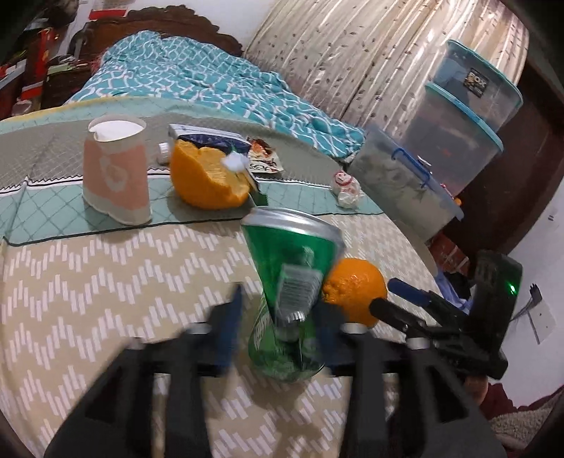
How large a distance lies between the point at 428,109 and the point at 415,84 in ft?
2.368

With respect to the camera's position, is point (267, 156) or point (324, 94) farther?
point (324, 94)

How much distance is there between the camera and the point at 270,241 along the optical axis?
93 mm

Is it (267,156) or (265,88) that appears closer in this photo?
(267,156)

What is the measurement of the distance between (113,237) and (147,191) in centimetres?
5.2

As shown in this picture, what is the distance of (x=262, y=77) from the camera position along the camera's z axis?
4.403 ft

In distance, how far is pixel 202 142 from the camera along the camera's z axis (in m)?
0.252

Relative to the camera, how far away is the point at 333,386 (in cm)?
15.4

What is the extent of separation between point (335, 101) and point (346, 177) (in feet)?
4.384

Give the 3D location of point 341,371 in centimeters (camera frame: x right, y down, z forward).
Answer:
(2.2, 4.5, 6.1)

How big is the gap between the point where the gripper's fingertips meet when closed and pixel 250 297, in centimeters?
6.1

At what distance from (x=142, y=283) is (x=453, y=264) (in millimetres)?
1528

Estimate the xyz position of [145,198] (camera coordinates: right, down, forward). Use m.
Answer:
(-0.117, -0.034, 0.166)

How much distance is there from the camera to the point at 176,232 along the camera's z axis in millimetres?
191

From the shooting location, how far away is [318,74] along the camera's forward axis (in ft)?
4.471

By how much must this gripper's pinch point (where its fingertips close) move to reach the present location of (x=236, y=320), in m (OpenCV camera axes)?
(-0.016, -0.001, -0.047)

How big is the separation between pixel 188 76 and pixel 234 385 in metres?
1.371

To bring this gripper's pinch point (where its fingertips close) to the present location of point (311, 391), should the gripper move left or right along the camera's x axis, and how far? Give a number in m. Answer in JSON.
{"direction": "right", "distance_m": 0.029}

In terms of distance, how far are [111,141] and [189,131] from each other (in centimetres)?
15.1

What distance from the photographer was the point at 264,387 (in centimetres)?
13.2

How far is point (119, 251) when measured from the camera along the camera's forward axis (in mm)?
146

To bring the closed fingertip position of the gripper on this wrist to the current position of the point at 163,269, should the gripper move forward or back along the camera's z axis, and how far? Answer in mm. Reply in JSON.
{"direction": "forward", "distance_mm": 29}

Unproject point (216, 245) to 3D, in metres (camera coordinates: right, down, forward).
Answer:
(-0.059, 0.008, 0.206)

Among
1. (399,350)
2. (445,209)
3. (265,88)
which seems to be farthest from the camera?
(265,88)

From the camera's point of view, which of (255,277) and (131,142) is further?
(255,277)

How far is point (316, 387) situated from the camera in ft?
0.485

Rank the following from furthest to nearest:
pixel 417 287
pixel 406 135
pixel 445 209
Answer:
pixel 406 135
pixel 445 209
pixel 417 287
